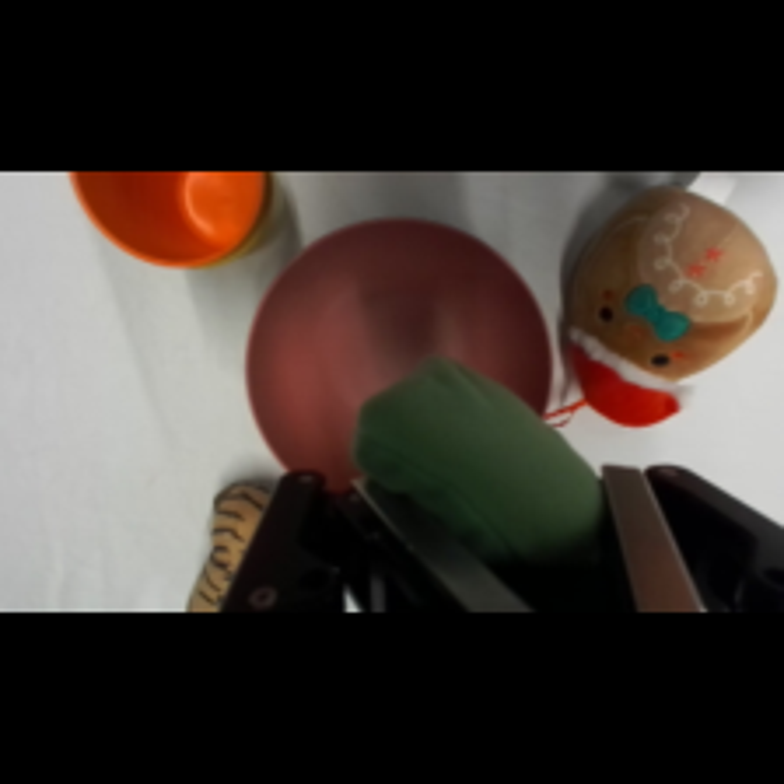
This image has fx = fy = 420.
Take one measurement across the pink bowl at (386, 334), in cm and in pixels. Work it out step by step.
True size ≈ 16.7 cm
Edges: (250, 395), (524, 287)
Size in pixels = √((524 - 250)² + (395 - 287)²) = 295 px
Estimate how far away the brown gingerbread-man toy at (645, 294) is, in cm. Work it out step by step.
True size ≈ 9.3 cm
Edges: (593, 244), (715, 361)
Size in pixels = √((715 - 593)² + (361 - 244)²) = 169 px
Depth = focal length × true size / size in pixels = 420 × 9.3 / 169 = 23.1 cm
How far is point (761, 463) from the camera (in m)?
0.327
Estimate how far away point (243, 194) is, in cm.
25.7
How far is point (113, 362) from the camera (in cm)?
29.4
